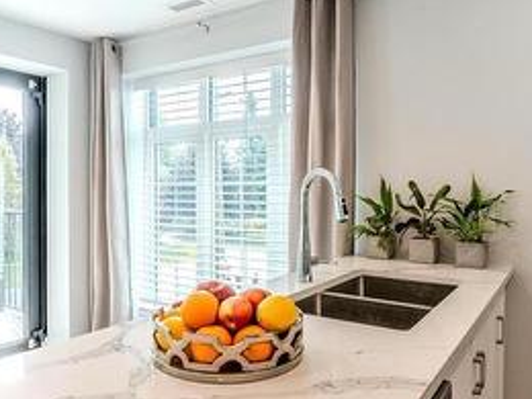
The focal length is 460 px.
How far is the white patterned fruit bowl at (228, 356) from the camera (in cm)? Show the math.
Opposite edges: (152, 353), (304, 347)
True span ≈ 28.0 cm
Span in the image = √((304 - 152)² + (353 - 347)²) = 152 px
Distance = focal length × true span / span in the image = 460 × 28.0 / 152 = 84.7 cm
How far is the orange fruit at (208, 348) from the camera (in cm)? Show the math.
Opposite edges: (188, 344), (231, 344)
True span ≈ 8.1 cm
Span in the image = 231 - 188 = 43 px
Distance = focal length × true span / span in the image = 460 × 8.1 / 43 = 86.7 cm
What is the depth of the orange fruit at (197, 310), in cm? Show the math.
Opposite edges: (196, 289), (196, 330)
True span ≈ 8.0 cm
Span in the image = 330 - 289 = 41 px
Distance = focal length × true span / span in the image = 460 × 8.0 / 41 = 89.8 cm
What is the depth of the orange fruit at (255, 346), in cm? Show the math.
Opposite edges: (243, 327), (265, 361)
True span ≈ 7.5 cm
Span in the image = √((265 - 243)² + (361 - 327)²) = 40 px
Distance = focal length × true span / span in the image = 460 × 7.5 / 40 = 86.2 cm
